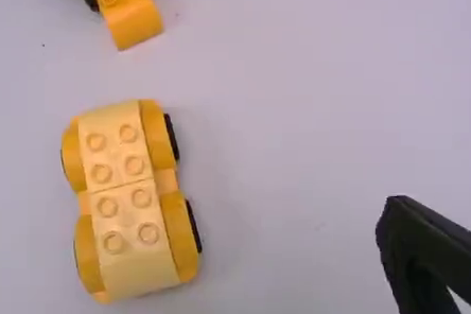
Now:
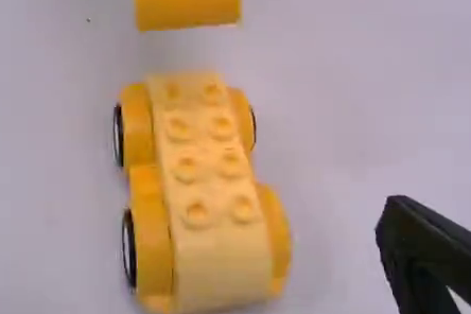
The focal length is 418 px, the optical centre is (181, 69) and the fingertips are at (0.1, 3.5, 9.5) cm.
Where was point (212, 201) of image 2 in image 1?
[125, 230]
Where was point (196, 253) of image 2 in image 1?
[114, 269]
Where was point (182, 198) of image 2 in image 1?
[102, 231]
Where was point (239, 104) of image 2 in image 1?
[154, 133]
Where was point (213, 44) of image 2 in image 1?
[146, 56]
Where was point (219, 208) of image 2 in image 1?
[130, 235]
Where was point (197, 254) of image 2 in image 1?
[114, 269]
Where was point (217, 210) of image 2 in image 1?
[129, 237]
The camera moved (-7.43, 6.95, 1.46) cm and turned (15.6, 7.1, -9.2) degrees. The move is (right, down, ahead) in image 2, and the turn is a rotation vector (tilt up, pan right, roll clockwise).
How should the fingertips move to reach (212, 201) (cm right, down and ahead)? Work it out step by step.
Match in image 1: (125, 230)
Lens distortion: small
With the camera's turn undone = (125, 230) rotated by (-15.6, -7.1, 9.2) degrees = (17, 369)
Disparity in x = 17 - 212 = -195 px
Pixels from centre = 17 - 181 = -164 px
Depth = (focal length × move right - pixels from centre × move ahead) / disparity = (418 × (-7.43) - (-164) × 1.46) / (-195) = (-3105.74 - (-239.44)) / (-195) = -2866.3 / (-195) = 14.7 cm
Right of the camera = (x - centre x) × depth / focal length = (212 - 181) × 14.7 / 418 = 1.1 cm
Down from the camera = (y - centre y) × depth / focal length = (201 - 69) × 14.7 / 418 = 4.6 cm
From the fingertips = (right, down, depth) - fingertips = (1.1, 4.6, 14.7) - (0.1, 3.5, 9.5) = (1.0, 1.1, 5.2) cm
Is that point where the fingertips would close? no
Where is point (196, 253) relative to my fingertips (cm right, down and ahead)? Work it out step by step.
Match in image 1: (114, 269)
Lens distortion: small
With the camera's turn undone = (114, 269) rotated by (-15.6, -7.1, 9.2) degrees = (-9, 423)
Disparity in x = -9 - 196 = -205 px
Pixels from centre = -9 - 181 = -190 px
Depth = (focal length × move right - pixels from centre × move ahead) / disparity = (418 × (-7.43) - (-190) × 1.46) / (-205) = (-3105.74 - (-277.4)) / (-205) = -2828.34 / (-205) = 13.8 cm
Right of the camera = (x - centre x) × depth / focal length = (196 - 181) × 13.8 / 418 = 0.5 cm
Down from the camera = (y - centre y) × depth / focal length = (253 - 69) × 13.8 / 418 = 6.1 cm
From the fingertips = (right, down, depth) - fingertips = (0.5, 6.1, 13.8) - (0.1, 3.5, 9.5) = (0.4, 2.6, 4.3) cm
Is that point where the fingertips would close? no
